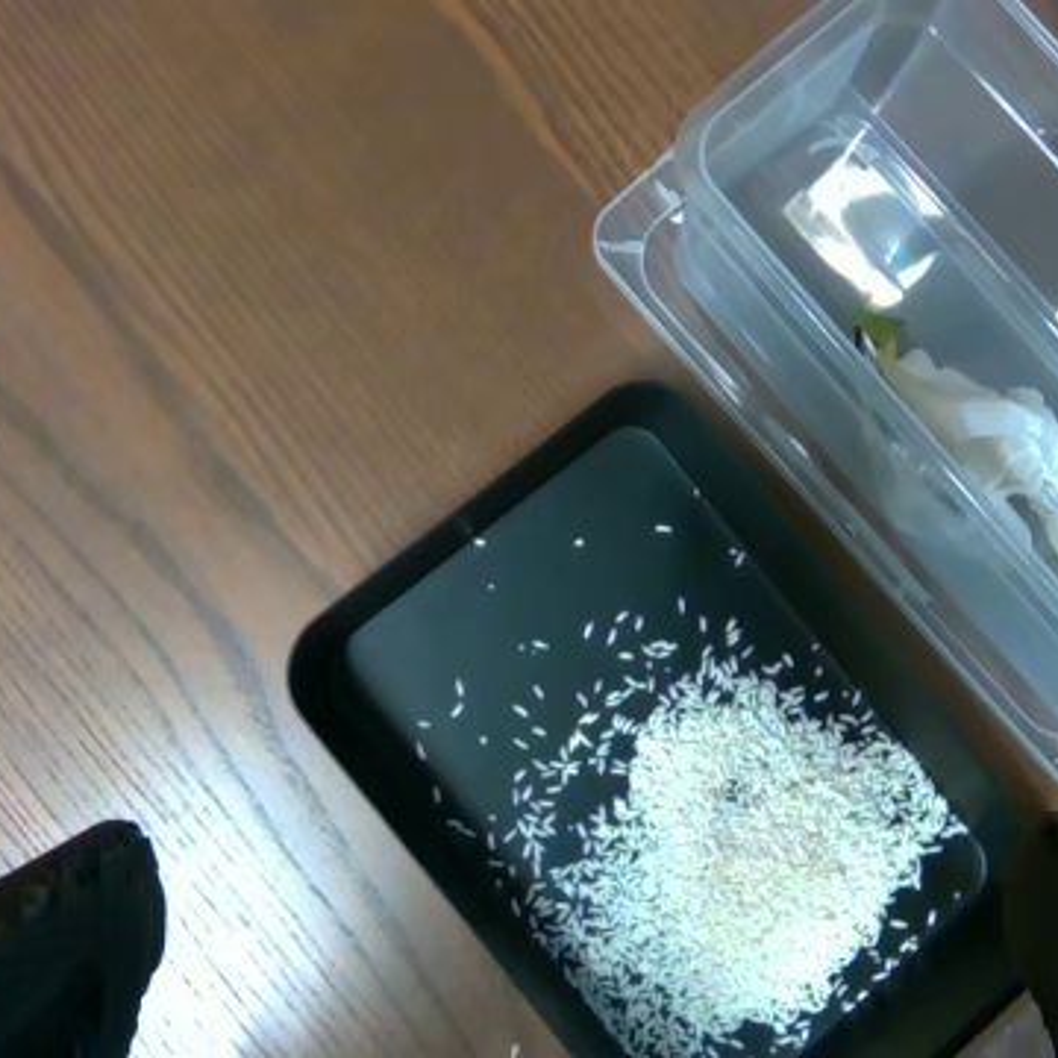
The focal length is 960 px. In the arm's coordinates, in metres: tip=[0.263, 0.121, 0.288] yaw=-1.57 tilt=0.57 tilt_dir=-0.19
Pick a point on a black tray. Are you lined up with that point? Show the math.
Black tray: at (624, 524)
Where the gripper would land: (485, 690)
Gap right in the image ≈ 0.056 m
Gap up in the image ≈ 0.069 m
Image right, in the arm's axes = (cos(yaw), sin(yaw)) = (cos(-1.57), sin(-1.57)) = (0.001, -1.000)
Image up, in the arm's axes = (-sin(yaw), cos(yaw)) = (1.000, 0.001)
Move = gap right * image right + gap up * image up = 0.056 * (0.001, -1.000) + 0.069 * (1.000, 0.001) = (0.069, -0.056) m
Target = tip + move = (0.263, 0.121) + (0.069, -0.056) = (0.332, 0.065) m
Distance to move = sqrt(0.069^2 + (-0.056)^2) = 0.089 m
Lined up (within 0.02 m)? 0.089 >= 0.02, so no
